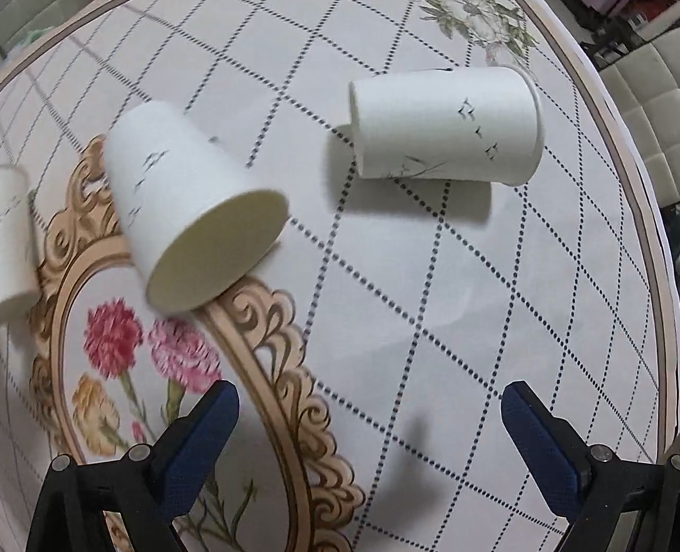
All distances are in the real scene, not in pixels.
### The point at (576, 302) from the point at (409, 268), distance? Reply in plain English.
Straight-line distance, the point at (576, 302) to the point at (409, 268): 13.2 centimeters.

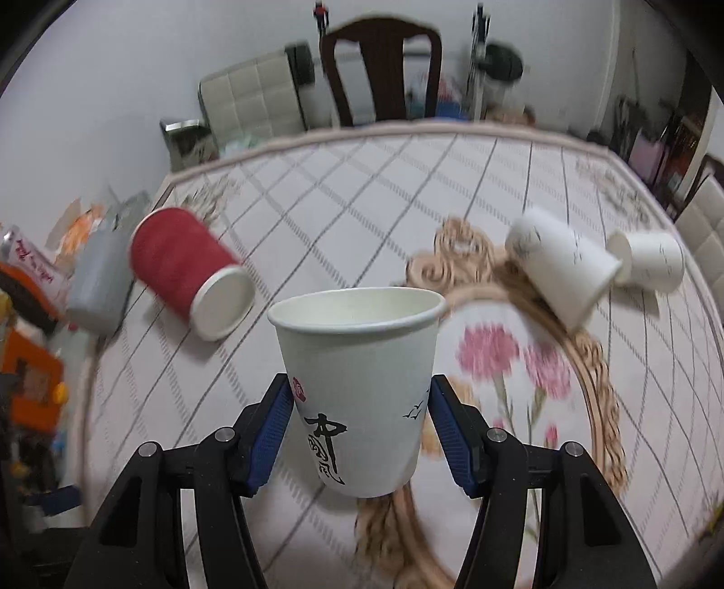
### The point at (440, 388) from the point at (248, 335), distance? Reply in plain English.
Straight-line distance, the point at (440, 388) to the point at (248, 335): 16.6 centimeters.

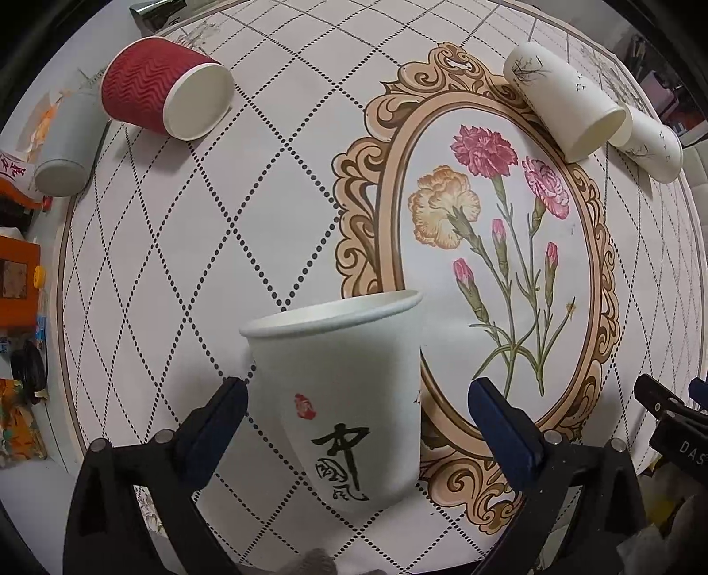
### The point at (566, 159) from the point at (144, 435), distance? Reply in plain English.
Straight-line distance, the point at (566, 159) to the point at (144, 435): 39.3 centimeters.

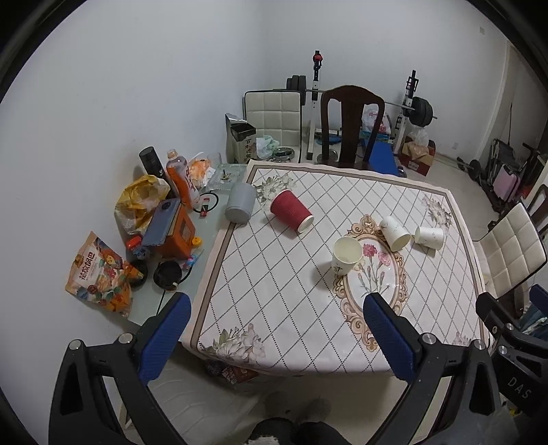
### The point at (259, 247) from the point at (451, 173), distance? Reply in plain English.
Straight-line distance, the point at (259, 247) to the point at (451, 173): 289.4 centimeters.

